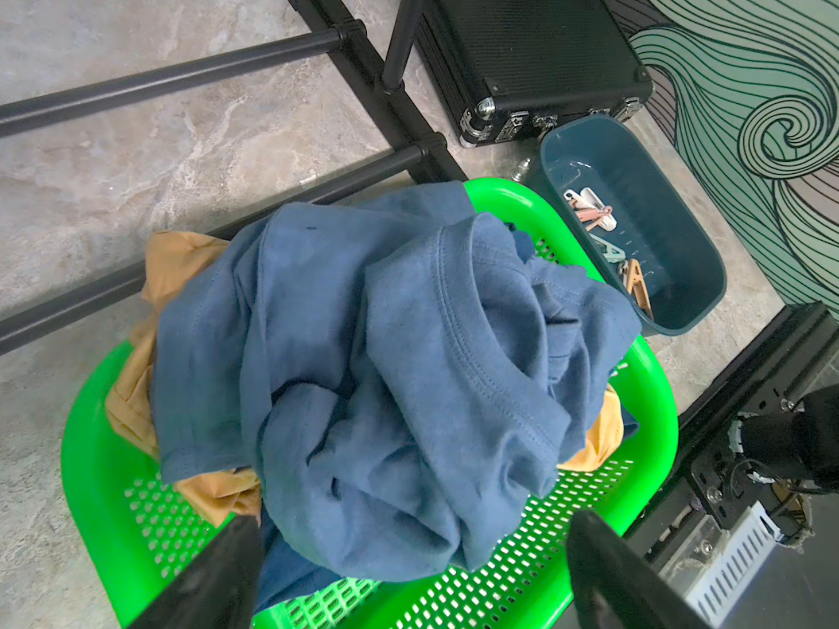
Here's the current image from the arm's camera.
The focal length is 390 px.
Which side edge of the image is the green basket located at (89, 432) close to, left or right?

left

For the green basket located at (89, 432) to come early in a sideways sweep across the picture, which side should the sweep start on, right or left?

left

